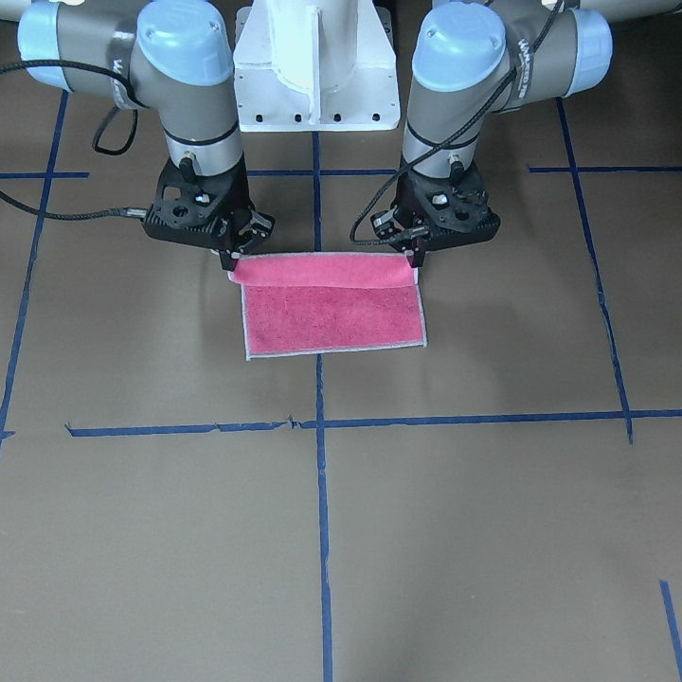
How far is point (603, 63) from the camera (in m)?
0.622
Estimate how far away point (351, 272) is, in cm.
85.9
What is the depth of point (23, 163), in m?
0.973
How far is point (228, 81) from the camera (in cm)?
60.4
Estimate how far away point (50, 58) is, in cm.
59.0
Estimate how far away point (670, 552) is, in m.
0.785
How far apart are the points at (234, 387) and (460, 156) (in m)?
0.407
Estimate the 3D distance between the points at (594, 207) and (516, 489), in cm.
45.7
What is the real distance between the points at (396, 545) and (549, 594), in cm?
18.6
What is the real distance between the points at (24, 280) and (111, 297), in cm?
12.4
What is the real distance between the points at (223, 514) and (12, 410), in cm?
30.1
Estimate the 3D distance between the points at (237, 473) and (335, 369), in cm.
18.2
